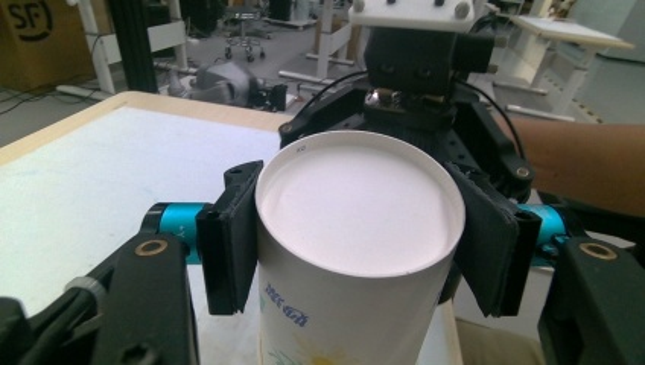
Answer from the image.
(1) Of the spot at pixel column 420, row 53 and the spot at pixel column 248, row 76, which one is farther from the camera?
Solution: the spot at pixel column 248, row 76
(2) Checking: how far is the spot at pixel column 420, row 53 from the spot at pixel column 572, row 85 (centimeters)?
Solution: 340.1 cm
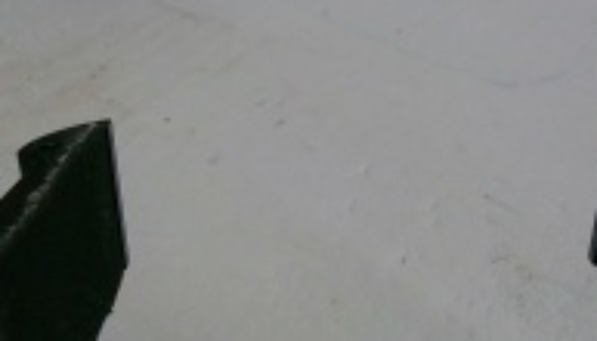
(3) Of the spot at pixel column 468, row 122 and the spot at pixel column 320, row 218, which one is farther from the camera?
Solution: the spot at pixel column 468, row 122
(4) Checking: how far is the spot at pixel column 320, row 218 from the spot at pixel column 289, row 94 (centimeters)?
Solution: 7.1 cm
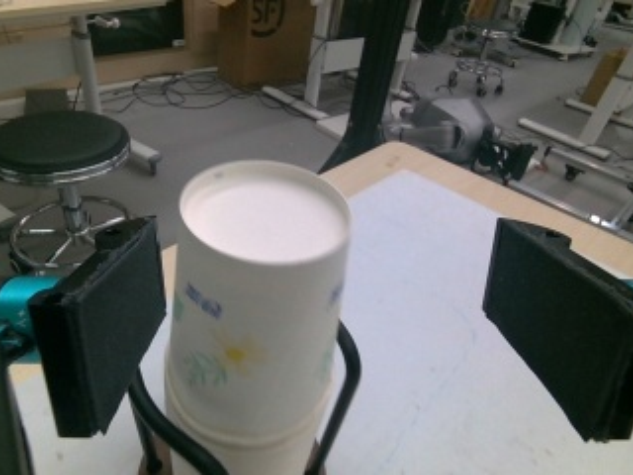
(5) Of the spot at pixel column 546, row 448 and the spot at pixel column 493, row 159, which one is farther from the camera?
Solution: the spot at pixel column 493, row 159
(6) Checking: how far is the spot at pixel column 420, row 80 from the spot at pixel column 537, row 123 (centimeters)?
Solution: 84.1 cm
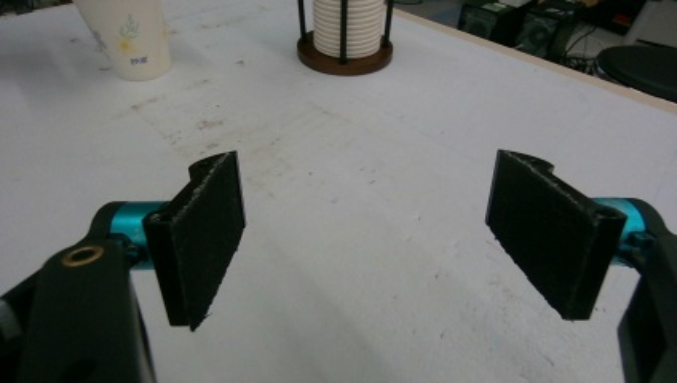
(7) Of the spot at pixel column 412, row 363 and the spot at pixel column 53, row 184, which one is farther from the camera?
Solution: the spot at pixel column 53, row 184
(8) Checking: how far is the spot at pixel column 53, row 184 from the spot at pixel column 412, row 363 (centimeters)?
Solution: 25.6 cm
